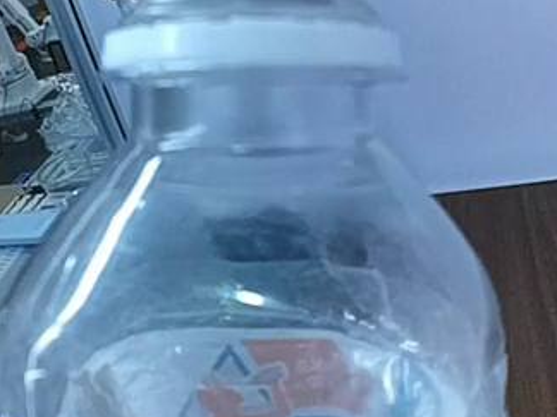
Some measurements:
Along the viewing direction, how far away is the point at (537, 386)? A rough figure will do. Answer: About 17 inches
Along the viewing direction, how far away is the point at (71, 163)? A rough figure will do. Answer: About 39 inches
Along the viewing direction, how far away is the point at (79, 62)? A rough figure will do. Answer: About 28 inches
